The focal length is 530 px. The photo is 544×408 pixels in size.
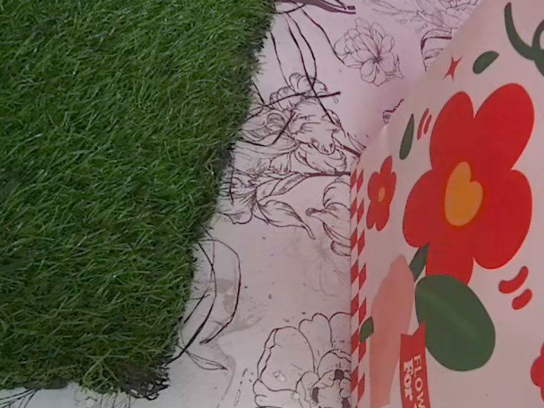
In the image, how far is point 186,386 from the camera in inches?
11.93

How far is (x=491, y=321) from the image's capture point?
20.1cm

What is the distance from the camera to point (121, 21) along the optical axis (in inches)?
15.39

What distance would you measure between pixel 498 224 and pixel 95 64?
10.32 inches

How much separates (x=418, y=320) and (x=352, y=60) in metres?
0.250

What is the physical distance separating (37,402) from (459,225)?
0.213 metres

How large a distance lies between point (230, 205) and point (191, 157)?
0.034m

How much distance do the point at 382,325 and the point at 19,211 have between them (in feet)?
0.625

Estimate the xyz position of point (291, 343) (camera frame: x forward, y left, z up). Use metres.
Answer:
(0.327, -0.013, -0.079)

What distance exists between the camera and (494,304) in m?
0.202

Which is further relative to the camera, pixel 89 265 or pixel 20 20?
pixel 20 20

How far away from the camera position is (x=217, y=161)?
362 mm

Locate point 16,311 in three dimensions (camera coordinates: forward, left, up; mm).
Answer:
(296, 115, -50)

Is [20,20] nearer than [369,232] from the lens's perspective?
No

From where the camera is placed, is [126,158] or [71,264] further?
[126,158]

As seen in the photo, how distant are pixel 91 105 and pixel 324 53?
0.174m

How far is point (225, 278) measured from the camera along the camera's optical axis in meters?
0.337

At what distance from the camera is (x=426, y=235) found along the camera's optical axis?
26.5 centimetres

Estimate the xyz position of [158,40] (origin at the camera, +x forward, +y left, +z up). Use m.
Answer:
(0.393, 0.065, 0.096)

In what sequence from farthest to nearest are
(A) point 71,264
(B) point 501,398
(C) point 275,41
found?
(C) point 275,41
(A) point 71,264
(B) point 501,398

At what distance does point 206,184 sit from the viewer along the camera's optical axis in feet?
1.156

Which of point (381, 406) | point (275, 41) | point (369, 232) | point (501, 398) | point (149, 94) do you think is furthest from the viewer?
point (275, 41)

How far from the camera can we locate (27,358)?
0.286m
